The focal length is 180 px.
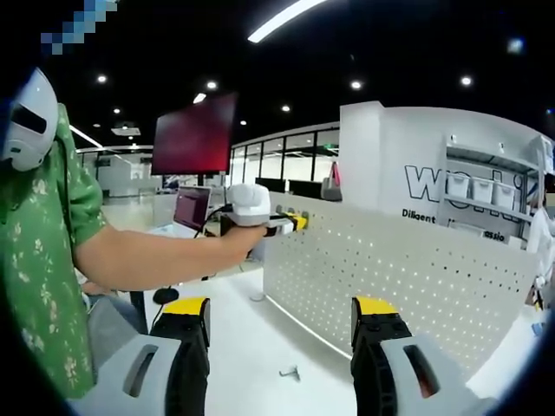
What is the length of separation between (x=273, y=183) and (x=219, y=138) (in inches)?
99.92

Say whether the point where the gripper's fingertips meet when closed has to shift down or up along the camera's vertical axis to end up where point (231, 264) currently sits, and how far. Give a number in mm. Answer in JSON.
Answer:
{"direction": "down", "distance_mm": 34}

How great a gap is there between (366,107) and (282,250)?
9.024 ft

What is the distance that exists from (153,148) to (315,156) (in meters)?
3.68

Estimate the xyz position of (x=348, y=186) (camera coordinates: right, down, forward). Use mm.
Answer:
(1031, -426, 2640)

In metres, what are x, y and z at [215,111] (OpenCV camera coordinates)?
(-0.268, -0.429, 0.639)

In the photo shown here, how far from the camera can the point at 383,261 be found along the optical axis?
0.965ft

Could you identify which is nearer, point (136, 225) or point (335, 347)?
point (335, 347)

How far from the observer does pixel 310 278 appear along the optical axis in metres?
0.44

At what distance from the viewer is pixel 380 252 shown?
0.985 feet

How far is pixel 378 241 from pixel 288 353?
347mm

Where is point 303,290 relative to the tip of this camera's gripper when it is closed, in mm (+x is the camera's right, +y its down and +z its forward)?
(53, 151, 337)

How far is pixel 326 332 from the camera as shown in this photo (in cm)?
40.2

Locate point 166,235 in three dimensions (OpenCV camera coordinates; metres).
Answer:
(-0.582, 0.105, 0.802)

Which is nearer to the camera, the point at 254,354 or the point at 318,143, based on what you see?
the point at 254,354

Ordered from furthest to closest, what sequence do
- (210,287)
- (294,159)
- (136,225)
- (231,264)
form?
(294,159) > (136,225) > (210,287) > (231,264)

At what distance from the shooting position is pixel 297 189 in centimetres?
386.8

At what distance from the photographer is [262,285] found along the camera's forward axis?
27.09 inches

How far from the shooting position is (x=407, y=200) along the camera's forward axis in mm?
2140

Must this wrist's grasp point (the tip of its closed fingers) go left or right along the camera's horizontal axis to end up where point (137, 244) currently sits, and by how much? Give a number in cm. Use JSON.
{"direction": "left", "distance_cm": 22.0}

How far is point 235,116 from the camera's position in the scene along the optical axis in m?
0.62

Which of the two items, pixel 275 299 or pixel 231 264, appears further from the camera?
pixel 275 299

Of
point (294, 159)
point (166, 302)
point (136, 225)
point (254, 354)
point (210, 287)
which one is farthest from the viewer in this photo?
point (294, 159)

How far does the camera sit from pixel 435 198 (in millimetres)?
1792

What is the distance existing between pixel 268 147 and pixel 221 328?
538.5 cm

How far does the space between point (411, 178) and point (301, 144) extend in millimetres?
2911

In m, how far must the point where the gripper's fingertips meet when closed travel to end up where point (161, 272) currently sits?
0.22
